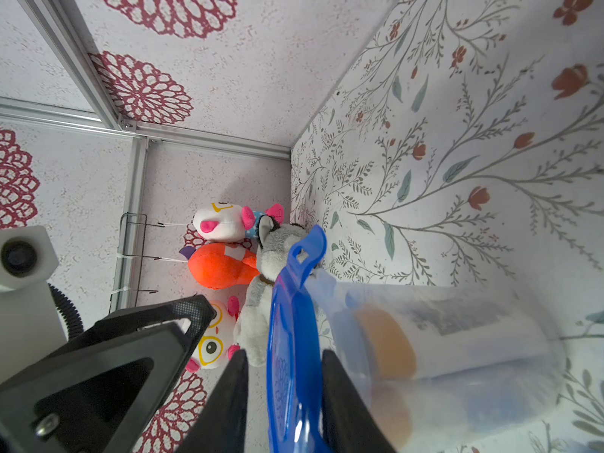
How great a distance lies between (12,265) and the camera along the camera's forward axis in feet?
0.368

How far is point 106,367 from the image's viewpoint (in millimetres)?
102

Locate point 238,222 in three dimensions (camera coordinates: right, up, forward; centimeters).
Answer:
(-14.2, 1.0, 54.6)

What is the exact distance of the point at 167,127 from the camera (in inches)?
23.53

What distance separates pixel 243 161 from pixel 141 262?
0.344 metres

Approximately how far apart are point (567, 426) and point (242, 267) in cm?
49.6

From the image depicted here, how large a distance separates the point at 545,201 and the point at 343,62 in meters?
0.348

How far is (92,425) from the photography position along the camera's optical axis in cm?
10.2

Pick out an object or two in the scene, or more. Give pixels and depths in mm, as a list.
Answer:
- orange-capped bottle (454, 333): 129 mm

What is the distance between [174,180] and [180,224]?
0.106 m

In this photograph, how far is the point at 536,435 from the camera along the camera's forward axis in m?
0.159

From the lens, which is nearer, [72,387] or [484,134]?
[72,387]

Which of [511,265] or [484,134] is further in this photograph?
[484,134]

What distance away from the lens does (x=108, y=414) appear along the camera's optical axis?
0.106 metres

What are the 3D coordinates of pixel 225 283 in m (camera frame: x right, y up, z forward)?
(-0.169, -0.116, 0.546)

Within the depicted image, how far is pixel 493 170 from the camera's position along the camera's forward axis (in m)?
0.188

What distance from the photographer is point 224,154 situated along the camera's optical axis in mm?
672

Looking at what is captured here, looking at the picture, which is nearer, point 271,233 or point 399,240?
point 399,240
